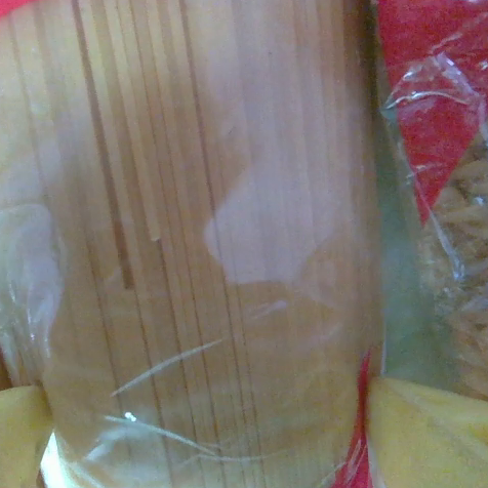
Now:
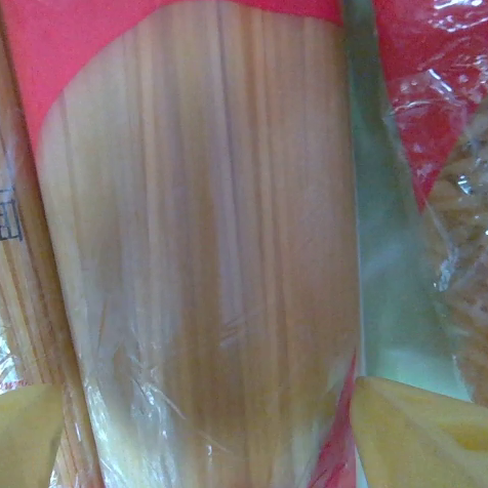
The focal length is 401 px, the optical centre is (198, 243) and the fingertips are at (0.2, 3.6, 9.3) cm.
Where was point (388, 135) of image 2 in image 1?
[387, 132]
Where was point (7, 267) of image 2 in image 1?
out of view
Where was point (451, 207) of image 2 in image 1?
[459, 219]
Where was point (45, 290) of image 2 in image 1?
out of view
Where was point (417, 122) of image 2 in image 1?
[423, 117]
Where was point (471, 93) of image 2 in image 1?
out of view
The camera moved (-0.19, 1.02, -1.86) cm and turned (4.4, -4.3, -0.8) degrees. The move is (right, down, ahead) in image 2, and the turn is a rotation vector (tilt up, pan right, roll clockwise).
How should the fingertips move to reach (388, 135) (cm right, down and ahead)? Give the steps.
In image 1: (387, 132)
Lens distortion: small
Without the rotation = (387, 132) rotated by (-4.4, 4.3, 0.8) degrees = (423, 164)
Disparity in x = 423 - 388 = 35 px
Pixels from centre = 423 - 198 = 225 px
Depth = (focal length * move right - pixels from centre * move ahead) / disparity = (401 * (-0.19) - 225 * (-1.86)) / 35 = (-76.19 - (-418.5)) / 35 = 342.31 / 35 = 9.8 cm
Right of the camera = (x - centre x) * depth / focal length = (388 - 198) * 9.8 / 401 = 4.6 cm
Down from the camera = (y - centre y) * depth / focal length = (135 - 243) * 9.8 / 401 = -2.6 cm
From the fingertips = (right, down, depth) - fingertips = (4.6, -2.6, 9.8) - (0.2, 3.6, 9.3) = (4.4, -6.2, 0.5) cm
Between the fingers? no
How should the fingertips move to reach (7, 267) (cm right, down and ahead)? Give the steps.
In image 1: out of view, so can't triangulate
Depth by eye ~ 10.2 cm
Right of the camera = (x - centre x) * depth / focal length = (7 - 198) * 10.2 / 401 = -4.9 cm
Down from the camera = (y - centre y) * depth / focal length = (267 - 243) * 10.2 / 401 = 0.6 cm
From the fingertips = (right, down, depth) - fingertips = (-4.9, 0.6, 10.2) - (0.2, 3.6, 9.3) = (-5.1, -3.0, 0.9) cm
Between the fingers? no
